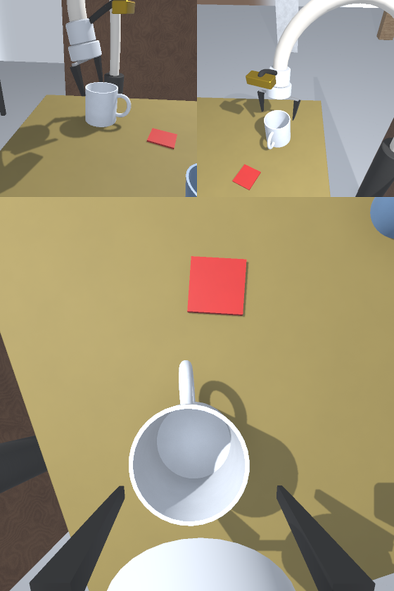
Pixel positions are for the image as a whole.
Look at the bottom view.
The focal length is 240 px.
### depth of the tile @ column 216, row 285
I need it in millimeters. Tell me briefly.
The camera is separated from the tile @ column 216, row 285 by 258 mm.

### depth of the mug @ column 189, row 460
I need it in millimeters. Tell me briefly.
The camera is separated from the mug @ column 189, row 460 by 256 mm.

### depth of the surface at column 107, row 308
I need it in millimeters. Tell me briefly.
The camera is separated from the surface at column 107, row 308 by 265 mm.

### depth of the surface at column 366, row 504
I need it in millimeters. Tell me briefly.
The camera is separated from the surface at column 366, row 504 by 256 mm.

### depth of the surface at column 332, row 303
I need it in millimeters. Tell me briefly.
The camera is separated from the surface at column 332, row 303 by 259 mm.

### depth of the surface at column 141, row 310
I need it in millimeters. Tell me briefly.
The camera is separated from the surface at column 141, row 310 by 264 mm.

